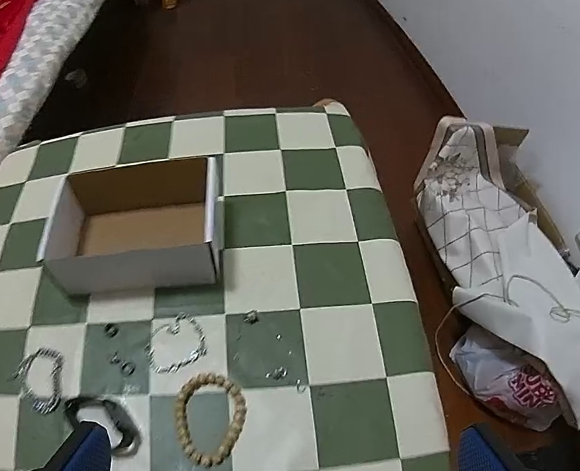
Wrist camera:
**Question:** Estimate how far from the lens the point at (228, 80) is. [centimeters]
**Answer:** 145

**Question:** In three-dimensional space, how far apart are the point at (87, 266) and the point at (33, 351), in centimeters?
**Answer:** 12

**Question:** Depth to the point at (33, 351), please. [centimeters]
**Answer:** 37

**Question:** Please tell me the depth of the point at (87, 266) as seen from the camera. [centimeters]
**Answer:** 37

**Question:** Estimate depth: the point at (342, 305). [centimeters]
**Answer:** 42

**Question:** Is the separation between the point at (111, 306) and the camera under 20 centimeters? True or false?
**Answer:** false

